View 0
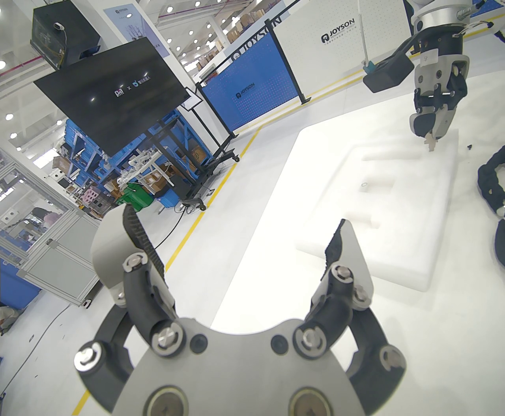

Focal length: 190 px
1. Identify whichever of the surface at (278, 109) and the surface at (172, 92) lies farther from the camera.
the surface at (278, 109)
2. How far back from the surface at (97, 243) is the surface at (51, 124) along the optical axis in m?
4.13 meters
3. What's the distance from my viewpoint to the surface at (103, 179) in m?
4.17 meters
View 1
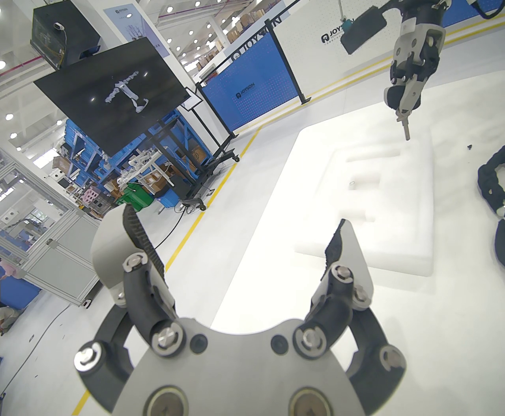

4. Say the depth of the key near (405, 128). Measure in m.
0.33 meters
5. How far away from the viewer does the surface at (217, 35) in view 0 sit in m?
3.89 meters
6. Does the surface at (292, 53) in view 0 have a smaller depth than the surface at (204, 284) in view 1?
no
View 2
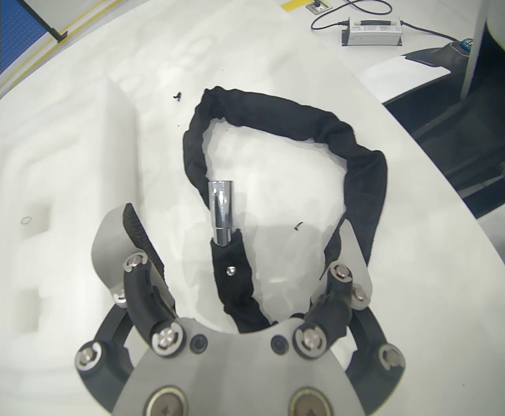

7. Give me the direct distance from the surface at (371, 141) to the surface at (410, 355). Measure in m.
0.17 meters
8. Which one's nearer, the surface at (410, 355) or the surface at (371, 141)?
the surface at (410, 355)
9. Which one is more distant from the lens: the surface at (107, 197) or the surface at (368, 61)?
the surface at (368, 61)
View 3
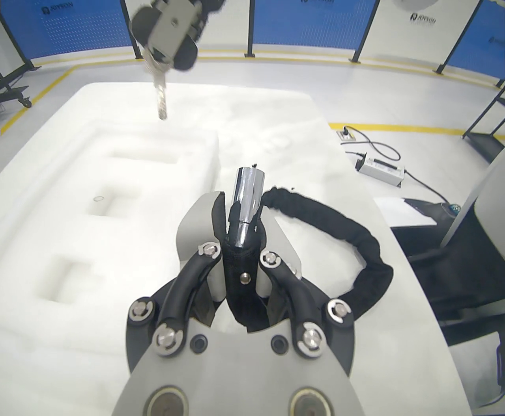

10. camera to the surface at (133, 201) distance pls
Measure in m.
0.22 meters
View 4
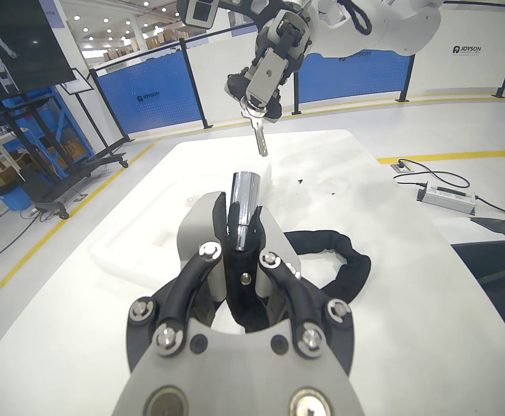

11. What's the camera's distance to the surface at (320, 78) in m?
2.48 meters
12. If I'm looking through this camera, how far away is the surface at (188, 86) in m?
2.71 meters
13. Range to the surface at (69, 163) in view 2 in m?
0.19 meters
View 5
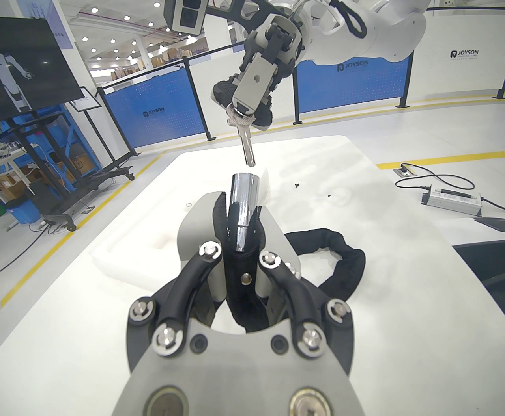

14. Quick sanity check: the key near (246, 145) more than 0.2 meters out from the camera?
no
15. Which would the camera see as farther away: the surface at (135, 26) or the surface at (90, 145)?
the surface at (135, 26)
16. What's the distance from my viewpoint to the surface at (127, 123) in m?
3.18 meters
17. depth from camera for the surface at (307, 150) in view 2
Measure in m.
0.18 meters
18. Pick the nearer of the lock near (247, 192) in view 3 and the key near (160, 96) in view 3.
the lock
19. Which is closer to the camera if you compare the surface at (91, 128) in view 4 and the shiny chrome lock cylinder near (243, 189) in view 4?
the shiny chrome lock cylinder near (243, 189) in view 4
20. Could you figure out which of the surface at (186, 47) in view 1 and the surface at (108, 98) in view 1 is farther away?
the surface at (186, 47) in view 1
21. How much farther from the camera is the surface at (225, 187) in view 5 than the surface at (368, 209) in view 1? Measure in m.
0.09 meters
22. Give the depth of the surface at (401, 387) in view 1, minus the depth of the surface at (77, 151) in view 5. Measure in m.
-2.32 meters
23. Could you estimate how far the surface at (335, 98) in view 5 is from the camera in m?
2.61 meters
